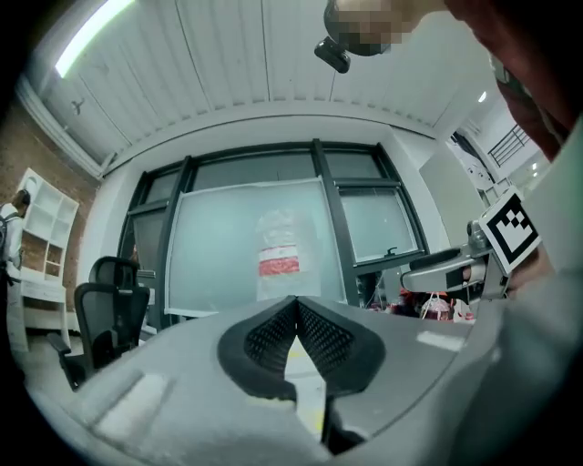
> So how far away from us is pixel (271, 189) in this picture?
1.32 m
> So how far away from us is pixel (311, 148) in this picture?
1.55 m
> So how far away from us is pixel (215, 288) in this picture?
1.00 m
> So how far away from us is pixel (173, 177) in this picture?
1.46 m
> So how far away from us is pixel (396, 141) in this picture?
1.22 m
